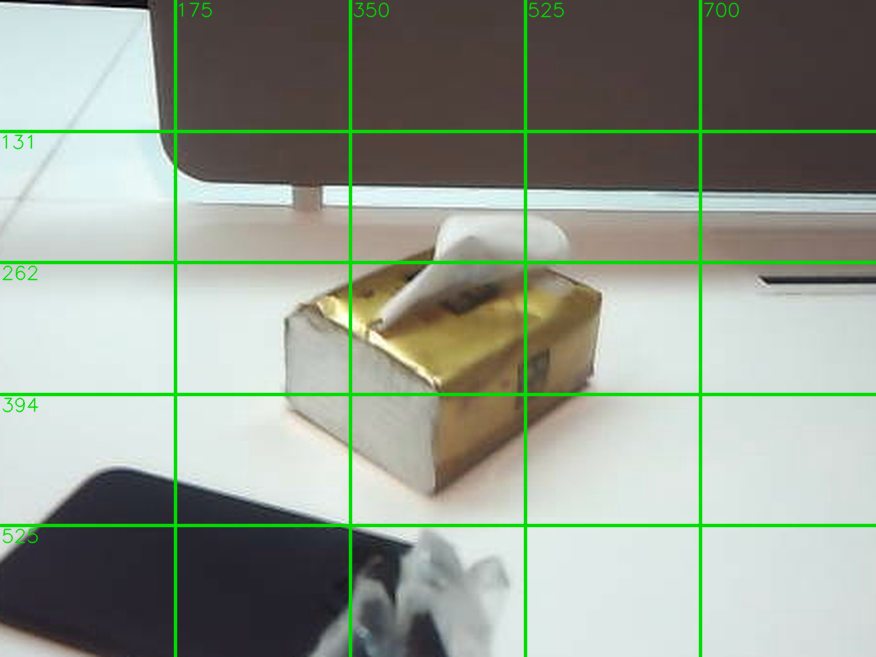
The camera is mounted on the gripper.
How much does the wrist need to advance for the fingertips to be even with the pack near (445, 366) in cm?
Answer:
Estimated 24.7 centimeters.
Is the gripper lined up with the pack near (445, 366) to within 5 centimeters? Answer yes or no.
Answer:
no
